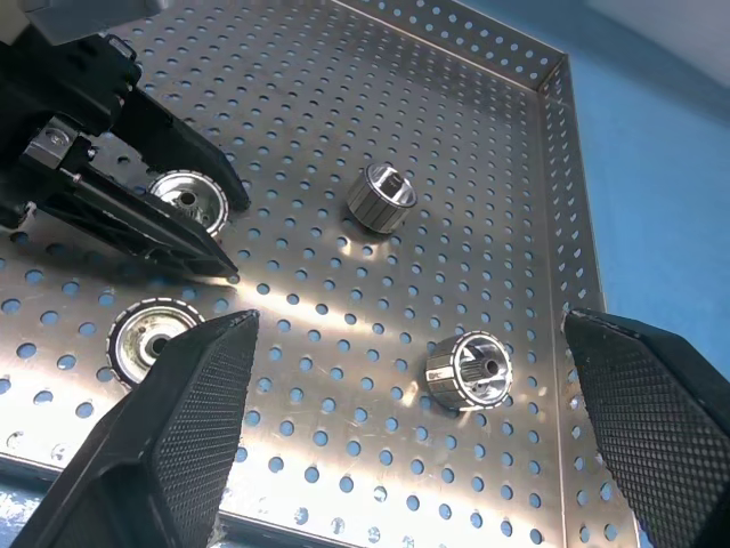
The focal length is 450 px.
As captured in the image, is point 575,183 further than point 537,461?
Yes

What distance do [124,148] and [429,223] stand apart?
176 mm

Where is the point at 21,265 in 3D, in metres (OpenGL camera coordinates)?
(-0.141, 0.003, -0.186)

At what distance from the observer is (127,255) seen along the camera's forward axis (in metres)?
0.205

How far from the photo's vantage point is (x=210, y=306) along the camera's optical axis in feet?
0.675

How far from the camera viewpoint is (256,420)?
187mm

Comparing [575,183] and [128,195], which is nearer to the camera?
[128,195]

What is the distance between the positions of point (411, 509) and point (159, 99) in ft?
0.826

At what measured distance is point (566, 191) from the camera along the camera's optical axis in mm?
315

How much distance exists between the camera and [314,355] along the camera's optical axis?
8.30 inches

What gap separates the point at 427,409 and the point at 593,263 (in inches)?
5.56

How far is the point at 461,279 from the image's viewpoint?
0.266 m

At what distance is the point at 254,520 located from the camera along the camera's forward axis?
16.4cm

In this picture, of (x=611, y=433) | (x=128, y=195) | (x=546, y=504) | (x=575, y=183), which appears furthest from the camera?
(x=575, y=183)

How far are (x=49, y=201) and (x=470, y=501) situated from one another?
212mm

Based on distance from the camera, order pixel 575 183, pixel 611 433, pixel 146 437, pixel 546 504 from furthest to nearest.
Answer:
pixel 575 183
pixel 546 504
pixel 611 433
pixel 146 437

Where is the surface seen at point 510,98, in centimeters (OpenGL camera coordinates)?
(13.2, 15.0, -38.4)

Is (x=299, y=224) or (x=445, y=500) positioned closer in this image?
(x=445, y=500)

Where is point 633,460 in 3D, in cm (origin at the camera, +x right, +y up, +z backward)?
(4.8, -3.3, -7.7)

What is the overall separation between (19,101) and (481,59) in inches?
13.79

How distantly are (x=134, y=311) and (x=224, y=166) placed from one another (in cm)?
8.3

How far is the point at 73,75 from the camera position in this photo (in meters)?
0.155

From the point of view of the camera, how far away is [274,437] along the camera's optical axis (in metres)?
0.186
